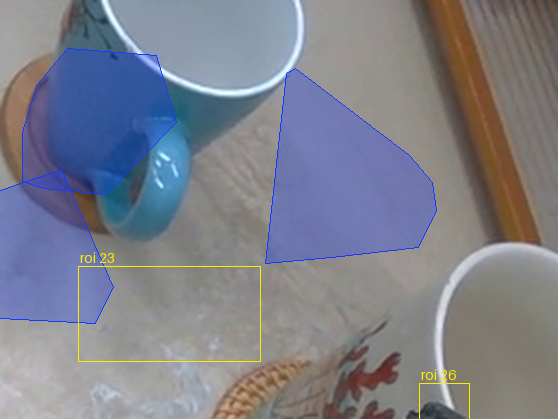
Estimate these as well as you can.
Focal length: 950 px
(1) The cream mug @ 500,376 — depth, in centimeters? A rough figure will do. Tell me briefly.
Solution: 35 centimeters or so.
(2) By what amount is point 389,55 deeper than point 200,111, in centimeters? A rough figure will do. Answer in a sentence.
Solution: That's about 22 centimeters.
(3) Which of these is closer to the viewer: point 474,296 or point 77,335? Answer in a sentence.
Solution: Point 474,296 is closer to the camera.
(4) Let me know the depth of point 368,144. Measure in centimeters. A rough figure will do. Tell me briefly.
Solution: 52 centimeters, roughly.
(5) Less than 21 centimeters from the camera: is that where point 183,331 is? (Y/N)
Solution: N
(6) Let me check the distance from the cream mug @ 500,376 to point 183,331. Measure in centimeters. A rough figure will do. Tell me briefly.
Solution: Approximately 13 centimeters.
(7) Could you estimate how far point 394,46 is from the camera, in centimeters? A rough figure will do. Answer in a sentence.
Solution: I'd estimate 56 centimeters.
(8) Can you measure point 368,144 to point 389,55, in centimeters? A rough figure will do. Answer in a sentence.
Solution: It comes to 7 centimeters.
